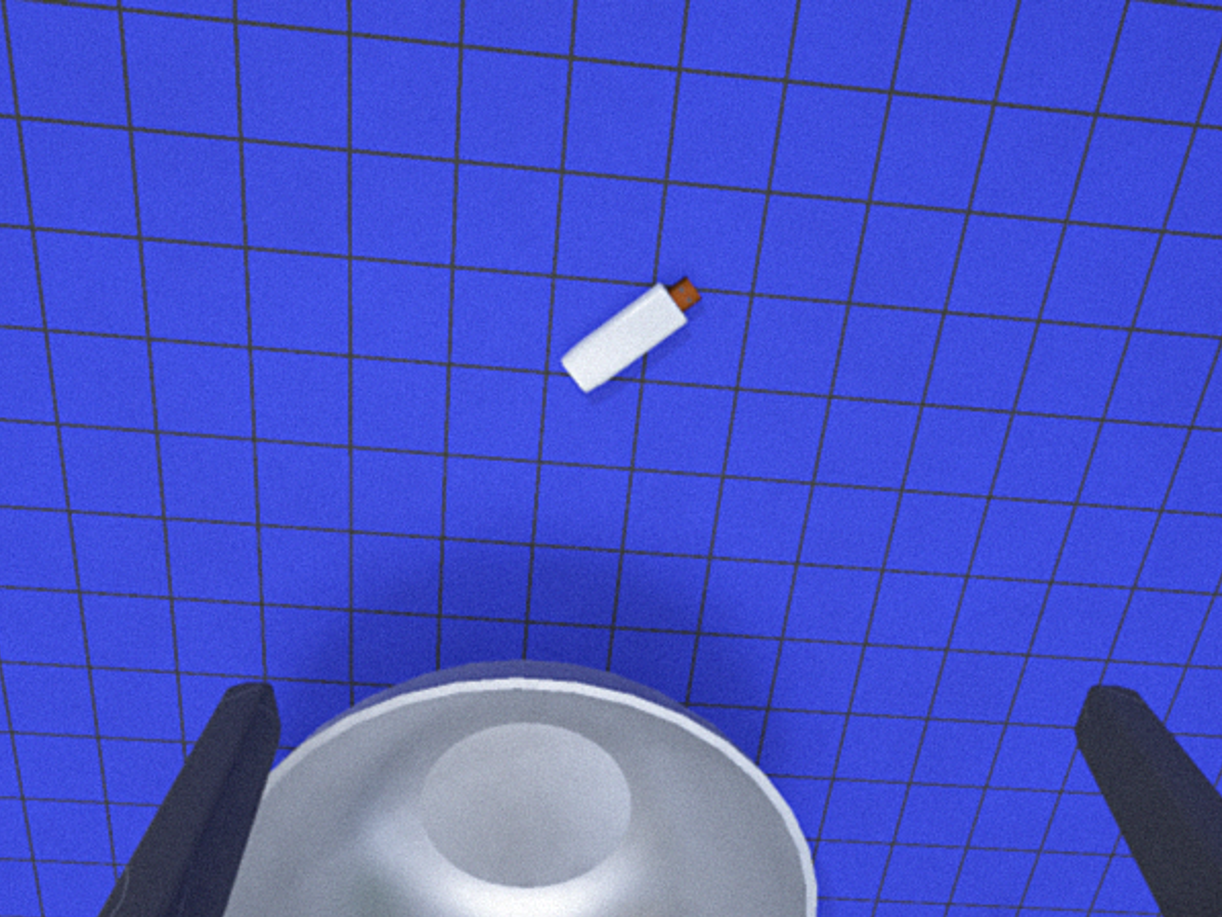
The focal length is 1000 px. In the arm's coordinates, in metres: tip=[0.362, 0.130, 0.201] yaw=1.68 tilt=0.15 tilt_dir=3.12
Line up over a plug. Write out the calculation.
Plug: pixel (631, 332)
Going straight down, the gripper lands at: (614, 320)
Error right in the image: about 0.005 m
Error up in the image: about -0.004 m
Image right, in the arm's axes = (cos(yaw), sin(yaw)) = (cos(1.68), sin(1.68)) = (-0.109, 0.994)
Image up, in the arm's axes = (-sin(yaw), cos(yaw)) = (-0.994, -0.109)
Move = error right * image right + error up * image up = 0.005 * (-0.109, 0.994) + (-0.004) * (-0.994, -0.109) = (0.003, 0.005) m
Goal = tip + move = (0.362, 0.130) + (0.003, 0.005) = (0.365, 0.135) m
Distance to move = sqrt(0.003^2 + 0.005^2) = 0.006 m
Lined up before moving (within 0.02 m)? 0.006 < 0.02, so yes
